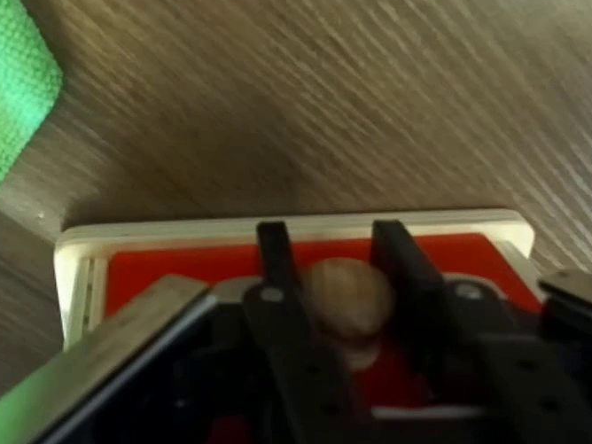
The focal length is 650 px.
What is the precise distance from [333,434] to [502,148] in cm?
14.5

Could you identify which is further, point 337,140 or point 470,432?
point 337,140

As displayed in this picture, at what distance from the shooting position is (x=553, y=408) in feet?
0.31

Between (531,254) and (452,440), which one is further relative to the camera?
(531,254)

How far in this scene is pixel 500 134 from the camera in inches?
7.99

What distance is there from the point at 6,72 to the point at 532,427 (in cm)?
14.1

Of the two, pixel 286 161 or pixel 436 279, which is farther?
pixel 286 161

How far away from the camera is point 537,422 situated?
8.9cm

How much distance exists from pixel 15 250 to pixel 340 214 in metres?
0.10

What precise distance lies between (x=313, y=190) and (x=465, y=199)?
50mm

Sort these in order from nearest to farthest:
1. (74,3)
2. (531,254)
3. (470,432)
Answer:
(470,432), (74,3), (531,254)

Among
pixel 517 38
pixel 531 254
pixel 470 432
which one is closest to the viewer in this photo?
pixel 470 432

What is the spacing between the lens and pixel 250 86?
0.597 ft

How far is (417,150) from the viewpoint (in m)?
0.20

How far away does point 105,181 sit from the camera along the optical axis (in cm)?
19.1

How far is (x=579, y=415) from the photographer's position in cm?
8.9

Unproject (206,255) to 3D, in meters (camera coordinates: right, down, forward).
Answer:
(-0.026, 0.010, 0.186)

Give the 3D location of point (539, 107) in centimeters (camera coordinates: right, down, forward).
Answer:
(7.2, -3.4, 20.0)

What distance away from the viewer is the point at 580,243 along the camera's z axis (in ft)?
0.76

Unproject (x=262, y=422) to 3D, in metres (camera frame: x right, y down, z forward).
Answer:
(-0.006, 0.037, 0.122)

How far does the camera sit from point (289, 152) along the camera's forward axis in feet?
0.64

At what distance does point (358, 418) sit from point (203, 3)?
0.12 metres

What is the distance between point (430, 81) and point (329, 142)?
0.03 metres
